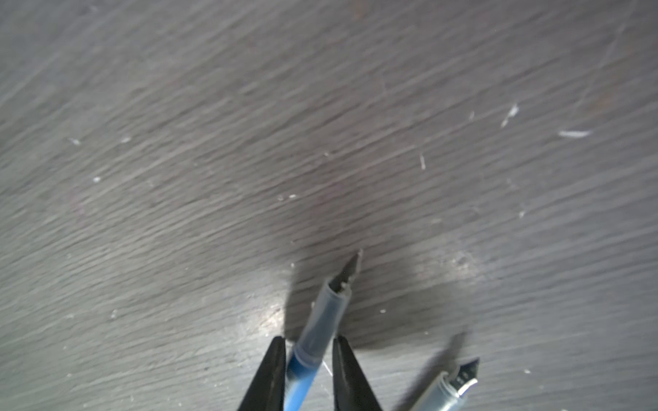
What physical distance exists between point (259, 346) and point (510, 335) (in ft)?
0.315

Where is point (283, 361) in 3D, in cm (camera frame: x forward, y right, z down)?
(8.0, -1.5, 4.8)

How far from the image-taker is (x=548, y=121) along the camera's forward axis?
0.244ft

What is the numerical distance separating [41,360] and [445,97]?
0.221 m

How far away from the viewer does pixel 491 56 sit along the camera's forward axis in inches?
2.81

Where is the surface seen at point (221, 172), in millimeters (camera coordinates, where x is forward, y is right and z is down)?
(85, -39, -11)

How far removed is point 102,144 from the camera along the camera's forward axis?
0.085 m

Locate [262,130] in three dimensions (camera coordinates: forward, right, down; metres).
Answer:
(0.080, -0.023, -0.023)

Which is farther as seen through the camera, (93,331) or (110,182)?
(93,331)

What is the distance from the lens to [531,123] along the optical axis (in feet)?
0.245

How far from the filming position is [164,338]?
10.6cm

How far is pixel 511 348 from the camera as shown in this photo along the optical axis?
3.66 inches

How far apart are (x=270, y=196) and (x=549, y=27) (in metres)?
0.090

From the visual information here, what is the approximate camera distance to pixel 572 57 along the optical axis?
2.77 inches

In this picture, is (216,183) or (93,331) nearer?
(216,183)

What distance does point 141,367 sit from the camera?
0.369 ft

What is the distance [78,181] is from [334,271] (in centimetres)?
10.7

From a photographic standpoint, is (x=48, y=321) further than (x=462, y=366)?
Yes

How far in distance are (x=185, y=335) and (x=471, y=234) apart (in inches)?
4.81

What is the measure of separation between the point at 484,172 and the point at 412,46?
0.041m

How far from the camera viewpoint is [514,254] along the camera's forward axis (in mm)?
84
